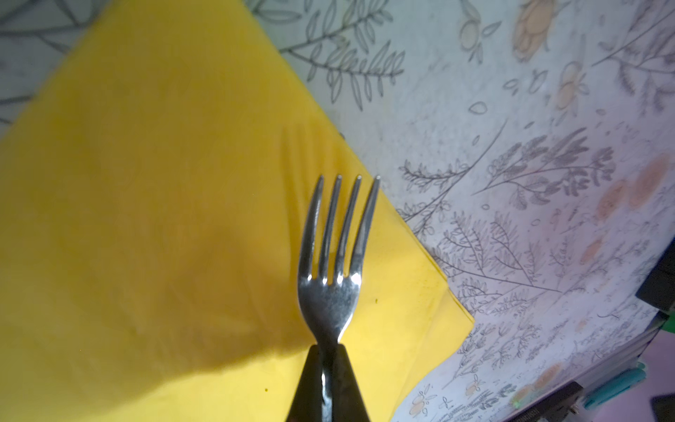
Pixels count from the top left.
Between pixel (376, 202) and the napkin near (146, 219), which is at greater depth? pixel (376, 202)
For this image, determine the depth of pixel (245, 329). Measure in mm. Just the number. 86
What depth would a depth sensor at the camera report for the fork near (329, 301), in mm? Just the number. 84
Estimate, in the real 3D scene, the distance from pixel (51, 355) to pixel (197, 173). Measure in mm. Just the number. 64
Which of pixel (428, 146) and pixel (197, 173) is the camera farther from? pixel (428, 146)
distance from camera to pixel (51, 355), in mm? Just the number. 66
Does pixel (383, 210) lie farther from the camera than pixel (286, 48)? yes
